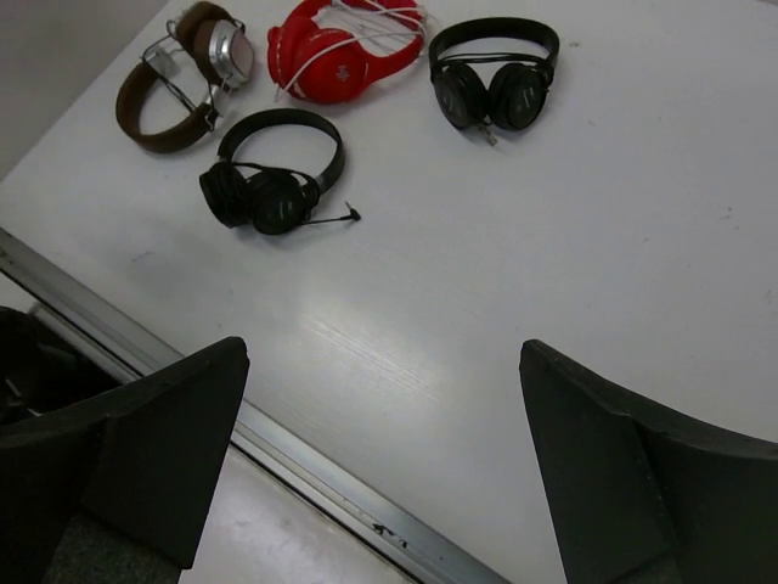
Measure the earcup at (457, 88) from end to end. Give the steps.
Real size ≈ 6.7 cm
Endpoints: (447, 67), (476, 123)
Size in pixels = sqrt((476 - 447)^2 + (123 - 67)^2) = 63 px
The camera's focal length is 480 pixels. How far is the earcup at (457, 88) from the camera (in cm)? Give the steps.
Distance = focal length * real size / size in pixels = 480 * 6.7 / 63 = 51.0 cm
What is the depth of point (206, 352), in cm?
12.7
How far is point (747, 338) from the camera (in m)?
0.429
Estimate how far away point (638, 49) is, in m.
0.560
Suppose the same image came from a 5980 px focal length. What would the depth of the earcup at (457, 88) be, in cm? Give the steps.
Distance = focal length * real size / size in pixels = 5980 * 6.7 / 63 = 636.0 cm
